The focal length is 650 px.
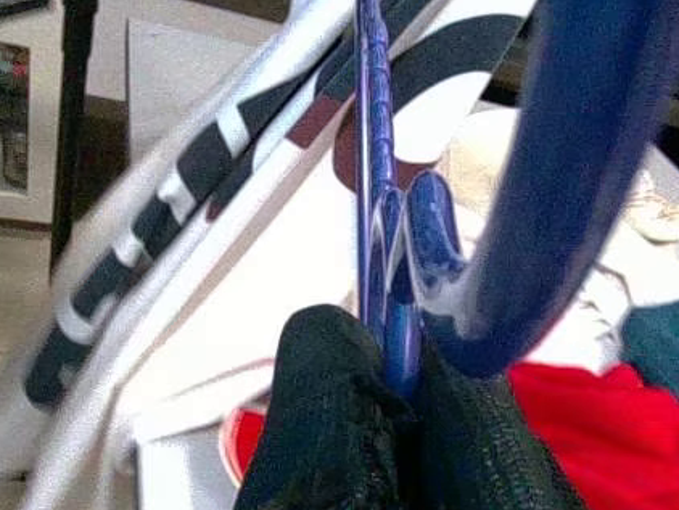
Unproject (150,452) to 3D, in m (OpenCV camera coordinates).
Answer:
(-0.086, 0.090, 0.289)

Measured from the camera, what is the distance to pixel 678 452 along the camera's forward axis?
265mm

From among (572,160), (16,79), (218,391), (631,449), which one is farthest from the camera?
(16,79)

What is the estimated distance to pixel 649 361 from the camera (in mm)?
356

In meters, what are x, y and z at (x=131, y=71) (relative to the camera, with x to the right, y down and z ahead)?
(-0.177, -0.154, 0.556)

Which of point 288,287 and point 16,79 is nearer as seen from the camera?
point 288,287

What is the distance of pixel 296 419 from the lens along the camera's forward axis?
66 millimetres

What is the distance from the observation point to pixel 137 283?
33.5 cm

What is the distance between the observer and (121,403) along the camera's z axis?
0.302 metres

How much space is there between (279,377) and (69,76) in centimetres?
66.8

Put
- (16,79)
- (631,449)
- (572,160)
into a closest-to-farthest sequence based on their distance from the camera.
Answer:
(572,160), (631,449), (16,79)

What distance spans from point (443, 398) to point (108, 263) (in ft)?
0.990

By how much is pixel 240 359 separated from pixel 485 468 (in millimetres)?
275

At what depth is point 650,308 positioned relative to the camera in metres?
0.392

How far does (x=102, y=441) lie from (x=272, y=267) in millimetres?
118

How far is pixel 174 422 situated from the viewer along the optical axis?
30.0 centimetres

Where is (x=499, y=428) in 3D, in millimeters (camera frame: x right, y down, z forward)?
(16, 18, 65)

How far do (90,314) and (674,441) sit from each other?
11.35 inches

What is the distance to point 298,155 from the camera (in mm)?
302

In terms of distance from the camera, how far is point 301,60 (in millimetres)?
300

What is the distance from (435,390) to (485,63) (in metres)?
0.246

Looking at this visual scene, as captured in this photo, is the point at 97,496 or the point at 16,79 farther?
the point at 16,79

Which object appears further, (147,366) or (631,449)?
(147,366)
